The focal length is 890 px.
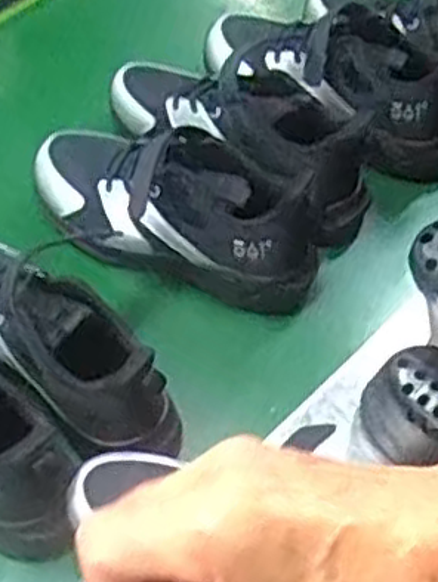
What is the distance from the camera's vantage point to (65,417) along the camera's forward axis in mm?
655

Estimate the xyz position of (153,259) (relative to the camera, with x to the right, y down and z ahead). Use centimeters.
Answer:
(-5.7, -2.6, 78.0)

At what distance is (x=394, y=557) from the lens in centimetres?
25.4

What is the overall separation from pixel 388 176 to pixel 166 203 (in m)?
0.233

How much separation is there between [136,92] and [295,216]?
0.747 feet

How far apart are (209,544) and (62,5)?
0.899 m

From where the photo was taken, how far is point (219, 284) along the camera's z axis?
30.42 inches

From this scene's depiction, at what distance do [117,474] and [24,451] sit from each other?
73 millimetres

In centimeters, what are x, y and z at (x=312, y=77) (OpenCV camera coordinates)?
(8.4, -18.9, 85.0)

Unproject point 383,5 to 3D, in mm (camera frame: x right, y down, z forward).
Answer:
(162, -277, 939)

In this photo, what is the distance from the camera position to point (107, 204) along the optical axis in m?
0.779

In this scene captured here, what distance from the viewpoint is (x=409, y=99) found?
0.851 metres

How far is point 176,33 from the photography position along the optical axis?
3.636 ft

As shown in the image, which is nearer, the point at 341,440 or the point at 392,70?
the point at 341,440

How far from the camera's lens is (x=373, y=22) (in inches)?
33.57

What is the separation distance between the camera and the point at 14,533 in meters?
0.617

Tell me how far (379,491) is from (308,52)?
63.4 centimetres

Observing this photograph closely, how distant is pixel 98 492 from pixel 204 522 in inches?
13.86

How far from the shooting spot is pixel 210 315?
2.616ft
